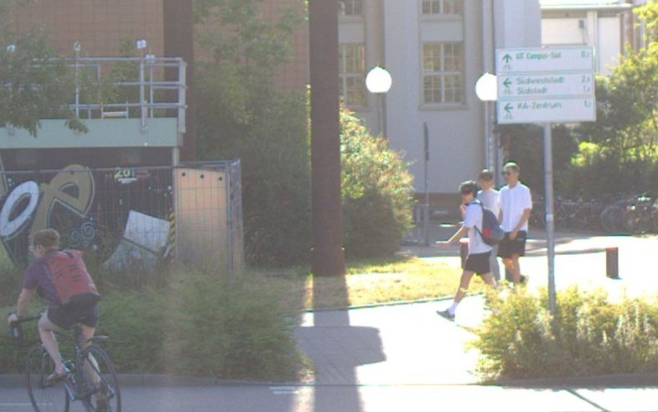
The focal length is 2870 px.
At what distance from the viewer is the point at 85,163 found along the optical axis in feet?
135

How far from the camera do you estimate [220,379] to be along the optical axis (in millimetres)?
29407

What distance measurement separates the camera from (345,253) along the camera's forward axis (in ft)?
156

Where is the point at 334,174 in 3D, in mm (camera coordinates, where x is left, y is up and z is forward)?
(-96, 542, 50814)

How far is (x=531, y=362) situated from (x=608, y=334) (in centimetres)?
97

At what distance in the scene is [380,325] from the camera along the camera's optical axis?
35379mm

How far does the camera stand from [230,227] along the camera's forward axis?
41.6 meters

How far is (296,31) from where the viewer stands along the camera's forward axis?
57.3 metres

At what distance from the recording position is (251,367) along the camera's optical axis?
2969cm

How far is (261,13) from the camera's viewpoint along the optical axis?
5604 cm

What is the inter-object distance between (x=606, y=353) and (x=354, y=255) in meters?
18.6

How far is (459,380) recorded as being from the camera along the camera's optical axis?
95.8 ft

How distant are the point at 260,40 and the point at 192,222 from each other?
49.3 ft

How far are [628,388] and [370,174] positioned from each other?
79.6 ft

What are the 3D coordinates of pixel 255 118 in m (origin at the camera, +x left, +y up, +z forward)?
(1.35, 1.60, 53.04)

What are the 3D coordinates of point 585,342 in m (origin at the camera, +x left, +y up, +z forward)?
(-2.58, -1.37, 29.13)
